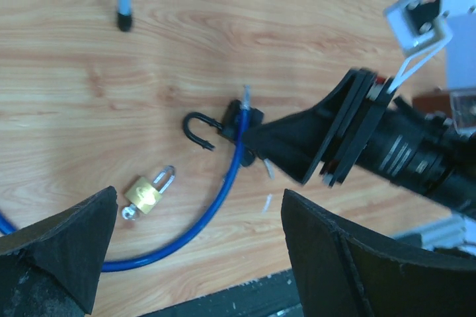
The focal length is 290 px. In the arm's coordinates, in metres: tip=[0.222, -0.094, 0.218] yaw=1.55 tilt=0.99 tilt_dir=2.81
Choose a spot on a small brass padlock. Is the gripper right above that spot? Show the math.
Small brass padlock: at (143, 195)
Where the gripper would land: (121, 180)
Offset right in the picture ≈ 0.023 m
Offset up in the picture ≈ -0.018 m
Picture right, in the arm's axes = (cos(yaw), sin(yaw)) = (cos(1.55), sin(1.55)) = (0.021, 1.000)
Picture up, in the arm's axes = (-sin(yaw), cos(yaw)) = (-1.000, 0.021)
Move = offset right * picture right + offset up * picture up = 0.023 * (0.021, 1.000) + (-0.018) * (-1.000, 0.021) = (0.018, 0.023) m
Goal = tip + move = (0.222, -0.094) + (0.018, 0.023) = (0.240, -0.071) m
Length of the move = sqrt(0.018^2 + 0.023^2) = 0.029 m
Lined up (within 0.02 m)? 0.029 >= 0.02, so no
